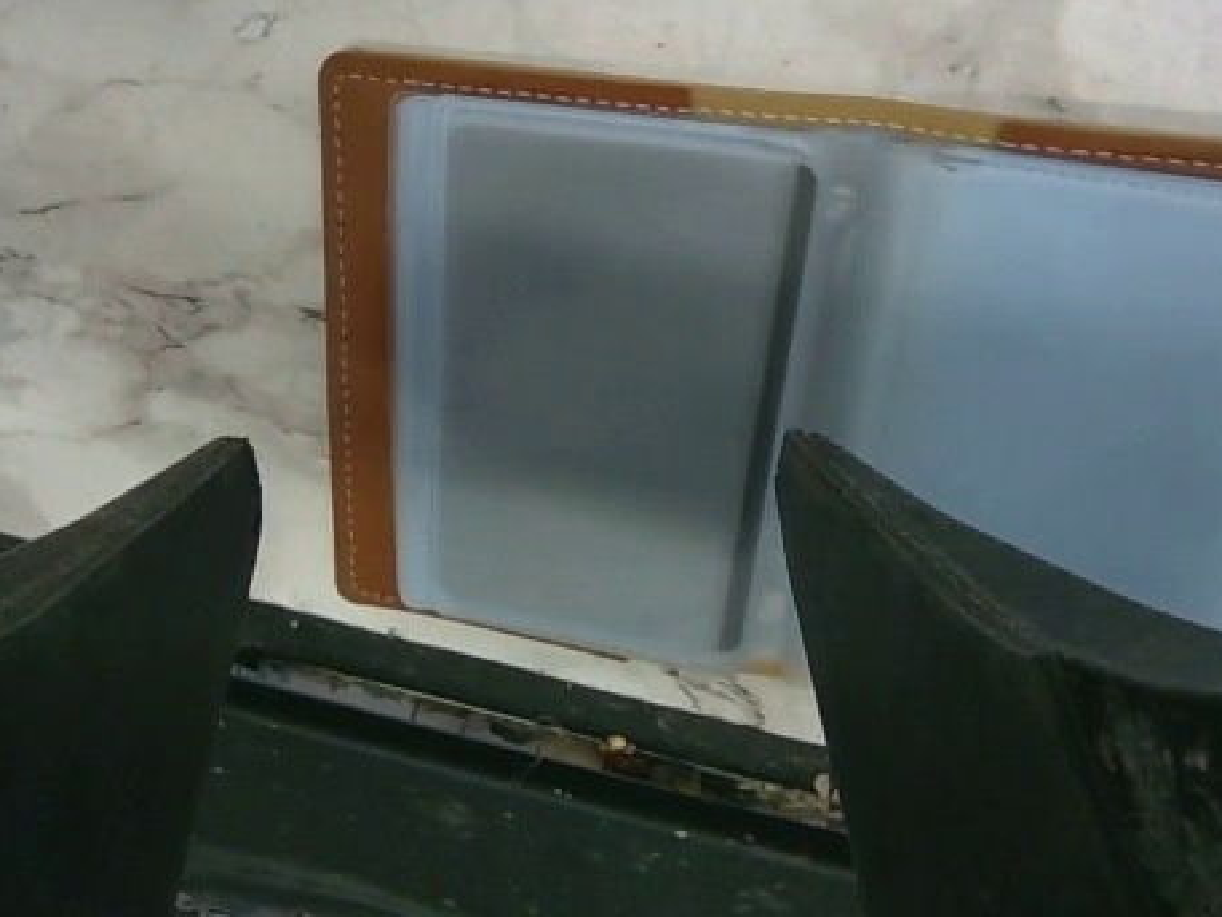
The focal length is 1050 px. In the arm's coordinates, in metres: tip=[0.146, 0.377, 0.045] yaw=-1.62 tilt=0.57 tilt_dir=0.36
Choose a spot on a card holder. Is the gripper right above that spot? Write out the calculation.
Card holder: pixel (594, 298)
Spot straight below the gripper: (552, 402)
Gap right in the picture ~ 0.007 m
Gap up in the picture ~ 0.018 m
Picture right, in the arm's axes = (cos(yaw), sin(yaw)) = (cos(-1.62), sin(-1.62)) = (-0.049, -0.999)
Picture up, in the arm's axes = (-sin(yaw), cos(yaw)) = (0.999, -0.049)
Move = gap right * picture right + gap up * picture up = 0.007 * (-0.049, -0.999) + 0.018 * (0.999, -0.049) = (0.018, -0.008) m
New position = tip + move = (0.146, 0.377) + (0.018, -0.008) = (0.164, 0.369) m
Distance to move = sqrt(0.018**2 + (-0.008)**2) = 0.01970 m
Lined up (within 0.02 m)? 0.01970 < 0.02, so yes
